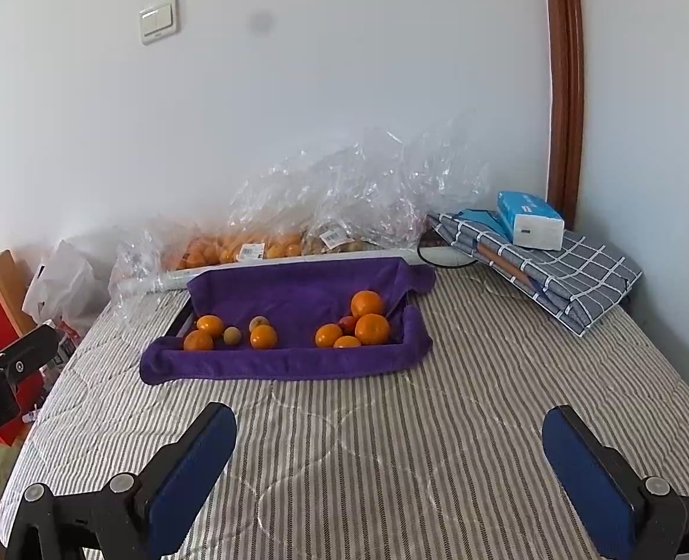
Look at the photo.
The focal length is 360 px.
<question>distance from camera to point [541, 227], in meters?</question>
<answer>About 0.519 meters.</answer>
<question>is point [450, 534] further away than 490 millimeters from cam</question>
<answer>Nope.</answer>
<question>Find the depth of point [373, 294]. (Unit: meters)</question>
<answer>Its depth is about 0.465 meters.</answer>
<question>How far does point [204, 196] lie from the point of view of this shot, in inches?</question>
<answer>Roughly 27.9 inches.</answer>
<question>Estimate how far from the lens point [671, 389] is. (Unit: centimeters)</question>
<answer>It's about 28.5 centimeters away.</answer>
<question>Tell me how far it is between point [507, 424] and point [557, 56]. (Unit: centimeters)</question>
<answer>About 70.4 centimeters, straight-line.</answer>
